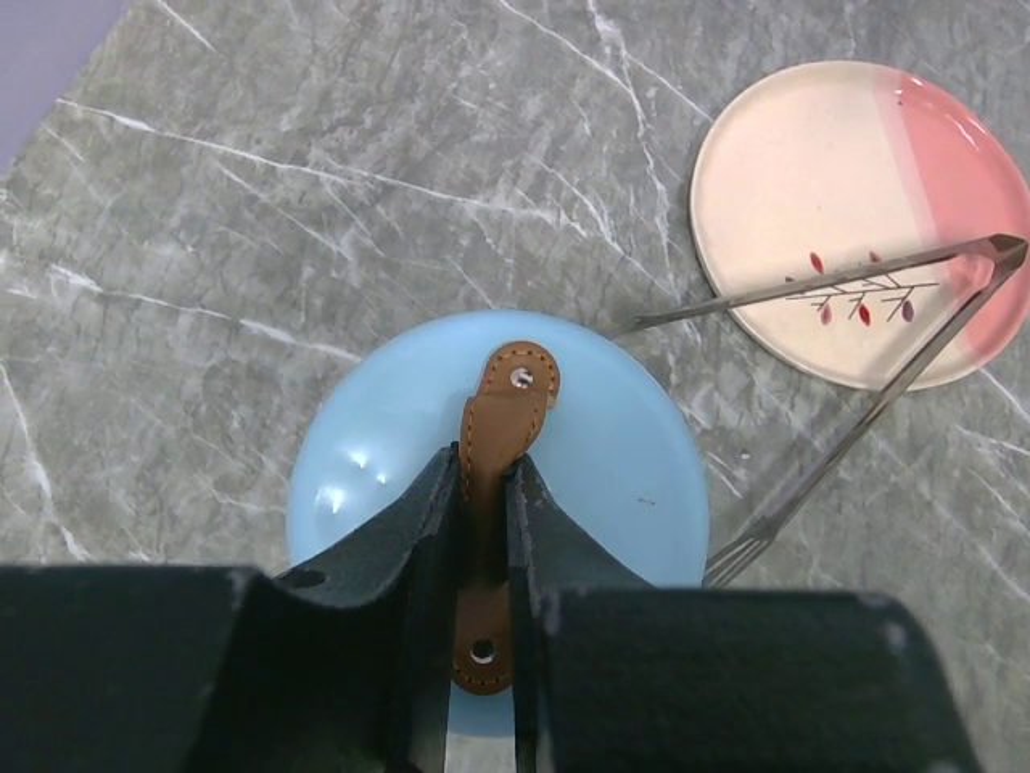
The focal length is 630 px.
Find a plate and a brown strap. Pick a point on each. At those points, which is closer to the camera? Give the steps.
Plate: at (839, 165), depth ~ 37.9 cm
Brown strap: at (502, 422), depth ~ 14.1 cm
Depths: 14.1 < 37.9
Answer: brown strap
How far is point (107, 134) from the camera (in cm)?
36.5
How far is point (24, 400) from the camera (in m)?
0.328
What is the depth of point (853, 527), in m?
0.338
